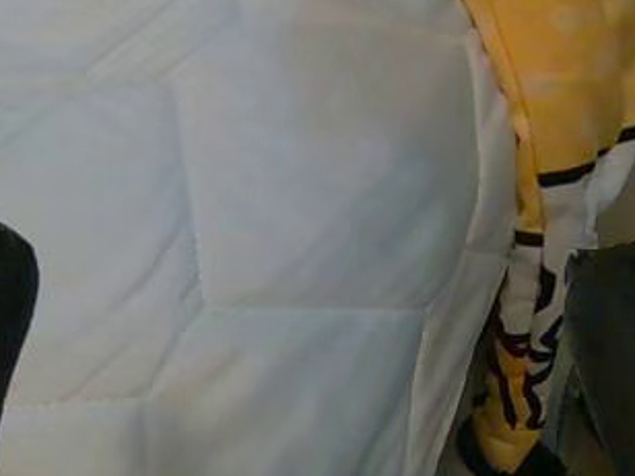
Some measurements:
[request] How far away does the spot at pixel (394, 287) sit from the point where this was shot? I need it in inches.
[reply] ~11.7 in
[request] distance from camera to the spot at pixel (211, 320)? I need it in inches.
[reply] ~10.4 in
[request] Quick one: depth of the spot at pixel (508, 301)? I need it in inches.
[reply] ~15.5 in
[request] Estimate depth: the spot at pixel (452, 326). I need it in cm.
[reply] ~31.9 cm
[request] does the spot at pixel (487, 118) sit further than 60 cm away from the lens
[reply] no
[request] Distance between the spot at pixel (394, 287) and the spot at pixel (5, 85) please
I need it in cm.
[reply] ~15.3 cm
